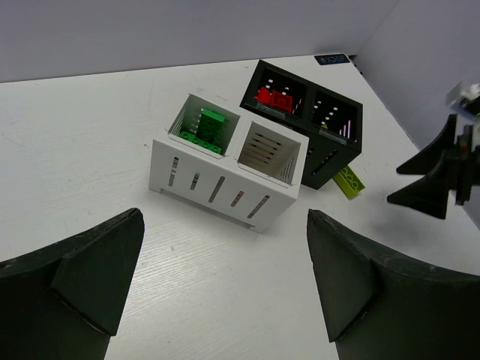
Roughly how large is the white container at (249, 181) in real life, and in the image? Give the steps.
True size ≈ 18.5 cm
Edges: (158, 133), (298, 189)
Apparent size = √((298 − 158)² + (189 − 133)²) = 151 px
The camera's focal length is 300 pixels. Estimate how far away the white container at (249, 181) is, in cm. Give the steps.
Distance from the camera = focal length × true size ÷ apparent size = 300 × 18.5 ÷ 151 = 36.8 cm
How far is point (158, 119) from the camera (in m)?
0.519
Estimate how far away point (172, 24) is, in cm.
50.7
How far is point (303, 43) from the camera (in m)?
0.693
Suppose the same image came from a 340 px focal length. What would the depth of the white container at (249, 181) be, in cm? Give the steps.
Distance from the camera = focal length × true size ÷ apparent size = 340 × 18.5 ÷ 151 = 41.7 cm
